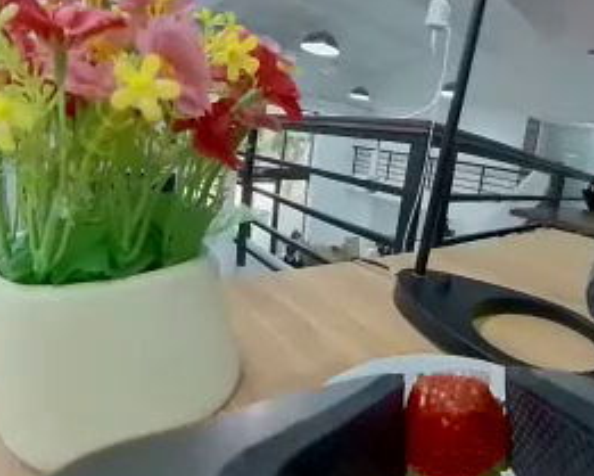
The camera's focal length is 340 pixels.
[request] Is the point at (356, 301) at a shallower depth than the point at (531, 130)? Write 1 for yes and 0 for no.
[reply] 1
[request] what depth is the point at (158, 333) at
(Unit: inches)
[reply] 5.1
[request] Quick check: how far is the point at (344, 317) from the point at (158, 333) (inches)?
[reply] 6.9
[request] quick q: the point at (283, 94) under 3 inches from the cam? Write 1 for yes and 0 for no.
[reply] 0
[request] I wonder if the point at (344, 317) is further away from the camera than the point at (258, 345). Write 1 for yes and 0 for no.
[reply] 1
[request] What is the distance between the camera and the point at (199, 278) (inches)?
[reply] 6.0
